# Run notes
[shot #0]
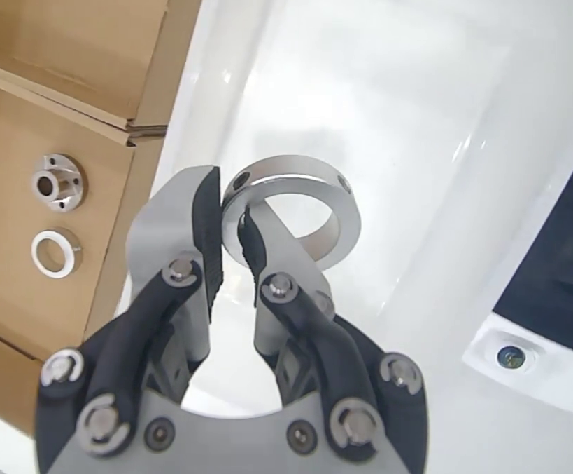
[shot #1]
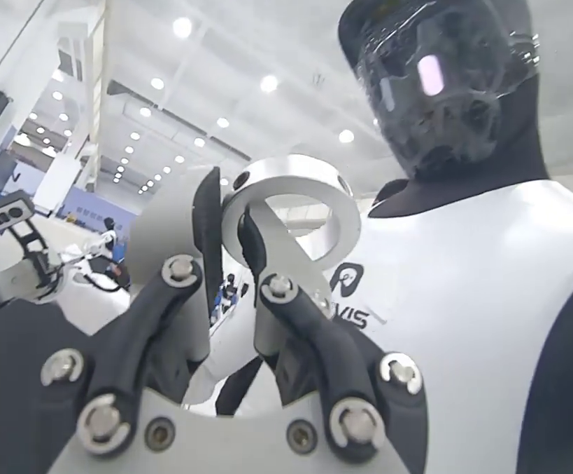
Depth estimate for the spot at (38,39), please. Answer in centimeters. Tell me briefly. Approximately 488.0 cm.
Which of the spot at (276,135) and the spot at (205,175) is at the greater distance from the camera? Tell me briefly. Farther: the spot at (276,135)
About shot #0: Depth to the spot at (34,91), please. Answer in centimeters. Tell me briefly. Close to 20.0 cm.
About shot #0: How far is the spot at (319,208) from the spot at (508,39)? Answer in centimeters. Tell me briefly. approx 17.6 cm
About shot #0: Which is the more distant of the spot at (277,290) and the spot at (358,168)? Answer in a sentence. I think the spot at (358,168).
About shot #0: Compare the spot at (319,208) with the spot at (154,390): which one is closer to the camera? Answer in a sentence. The spot at (154,390) is the nearer one.
